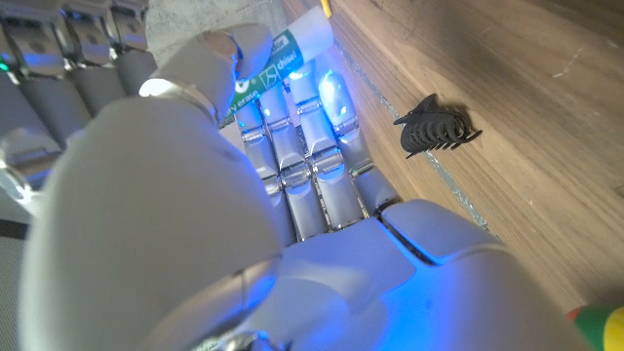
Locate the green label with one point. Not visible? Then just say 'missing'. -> column 280, row 51
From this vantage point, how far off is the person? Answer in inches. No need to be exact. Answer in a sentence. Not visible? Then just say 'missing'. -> missing
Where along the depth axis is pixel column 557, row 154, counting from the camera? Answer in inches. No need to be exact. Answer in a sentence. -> The depth is 6 inches.
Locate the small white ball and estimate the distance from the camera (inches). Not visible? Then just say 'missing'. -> missing
